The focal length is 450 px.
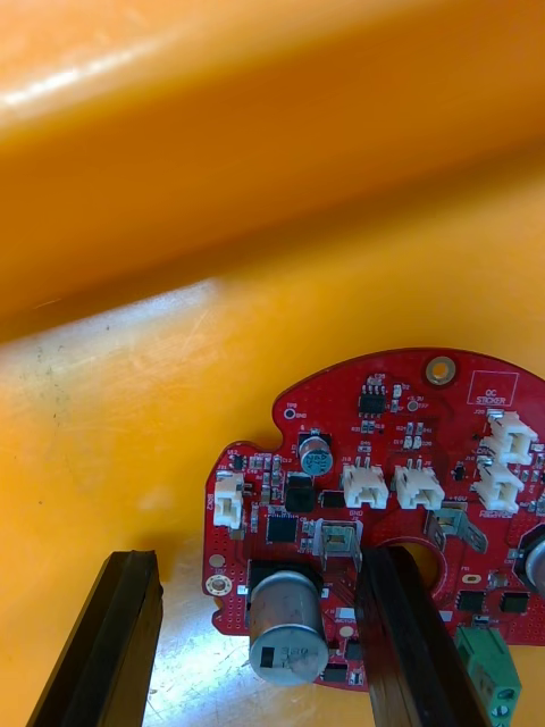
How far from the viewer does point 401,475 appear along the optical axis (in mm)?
94

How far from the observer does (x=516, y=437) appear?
92 mm

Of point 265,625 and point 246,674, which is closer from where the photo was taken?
point 265,625

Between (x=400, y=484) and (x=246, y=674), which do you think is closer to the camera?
(x=400, y=484)

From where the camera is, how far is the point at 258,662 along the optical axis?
9.0cm

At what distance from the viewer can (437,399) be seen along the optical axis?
0.093 m

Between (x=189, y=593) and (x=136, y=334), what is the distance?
0.065 meters

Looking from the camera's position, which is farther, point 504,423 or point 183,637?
point 183,637

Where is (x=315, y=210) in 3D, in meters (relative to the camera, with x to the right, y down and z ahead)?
(0.012, -0.031, 0.097)

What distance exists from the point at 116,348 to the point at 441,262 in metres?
0.077

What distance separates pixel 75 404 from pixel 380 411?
2.71 inches

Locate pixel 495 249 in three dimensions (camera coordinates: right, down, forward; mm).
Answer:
(54, -24, 102)

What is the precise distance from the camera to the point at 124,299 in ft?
0.328

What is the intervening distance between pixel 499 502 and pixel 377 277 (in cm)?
5.4

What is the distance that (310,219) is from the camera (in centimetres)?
9.8

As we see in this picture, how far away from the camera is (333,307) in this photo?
10.3cm

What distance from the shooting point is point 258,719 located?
11.6 cm

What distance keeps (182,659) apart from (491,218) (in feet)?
0.430

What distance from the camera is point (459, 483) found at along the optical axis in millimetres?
96

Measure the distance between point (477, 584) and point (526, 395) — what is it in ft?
0.154

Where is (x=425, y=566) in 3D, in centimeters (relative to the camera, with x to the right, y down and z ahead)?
(3.9, 5.1, 10.5)
